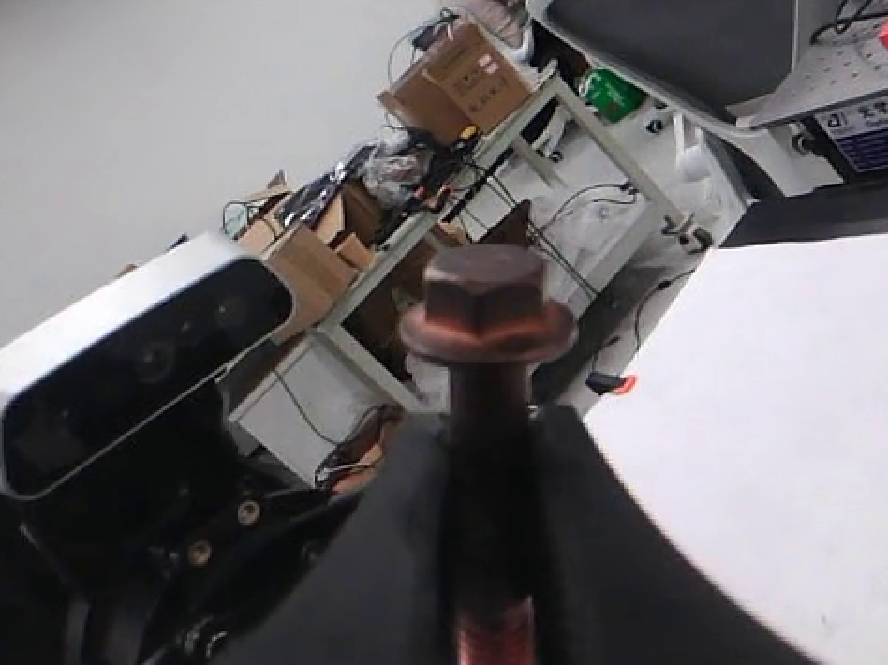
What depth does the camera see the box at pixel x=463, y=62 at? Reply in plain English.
The box at pixel x=463, y=62 is at a depth of 278.3 cm.
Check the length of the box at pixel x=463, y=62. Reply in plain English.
At full length, the box at pixel x=463, y=62 measures close to 30.5 cm.
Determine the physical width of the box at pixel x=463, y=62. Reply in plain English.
For the box at pixel x=463, y=62, the width is 20.5 cm.
